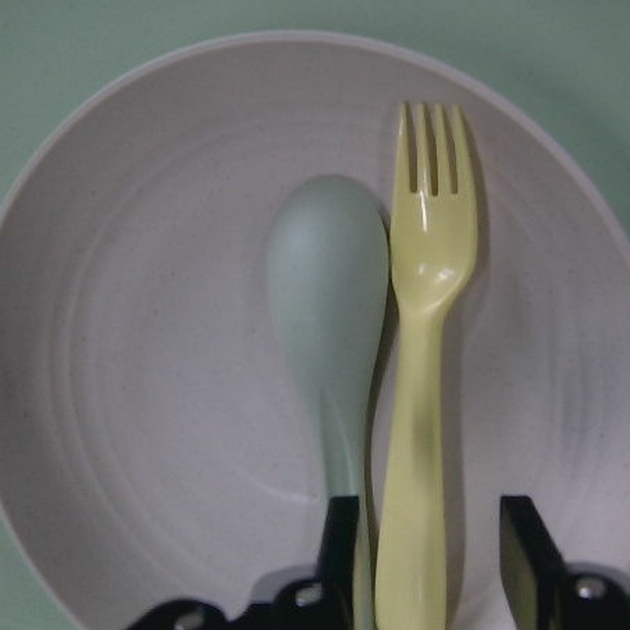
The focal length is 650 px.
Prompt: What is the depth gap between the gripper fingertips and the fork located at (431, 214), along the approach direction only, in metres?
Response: I'd say 0.024 metres.

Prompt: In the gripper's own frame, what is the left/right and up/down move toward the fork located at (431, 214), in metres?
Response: The sideways and vertical offset from the gripper's axis to the fork located at (431, 214) is 0.002 metres right and 0.080 metres up.

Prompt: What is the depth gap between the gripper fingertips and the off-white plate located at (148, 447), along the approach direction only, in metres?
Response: I'd say 0.049 metres.

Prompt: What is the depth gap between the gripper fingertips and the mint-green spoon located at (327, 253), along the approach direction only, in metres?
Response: I'd say 0.020 metres.

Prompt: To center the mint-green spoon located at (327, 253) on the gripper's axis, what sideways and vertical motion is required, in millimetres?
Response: Move the gripper 26 millimetres left and 70 millimetres up.

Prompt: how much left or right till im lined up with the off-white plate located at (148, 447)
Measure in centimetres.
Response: 8.8 centimetres left, approximately.

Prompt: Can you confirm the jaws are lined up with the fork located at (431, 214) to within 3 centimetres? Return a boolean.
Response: false

